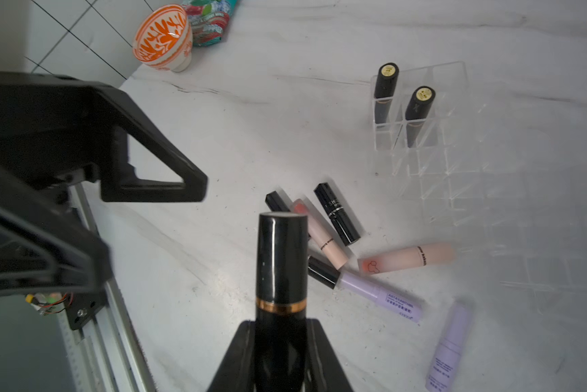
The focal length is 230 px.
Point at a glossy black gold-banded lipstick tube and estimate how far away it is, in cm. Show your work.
Position in the image: (280, 323)
Endpoints: (256, 308), (306, 309)
Apparent span = √((306 - 256)² + (309 - 308)²) = 50 px
Physical span ≈ 1.8 cm
Depth = focal length × physical span / apparent span = 230 × 1.8 / 50 = 8.3 cm
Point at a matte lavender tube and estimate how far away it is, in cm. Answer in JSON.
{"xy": [386, 298], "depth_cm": 23.4}
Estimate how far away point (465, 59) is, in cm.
29.1
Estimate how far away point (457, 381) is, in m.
0.215
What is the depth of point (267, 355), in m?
0.080
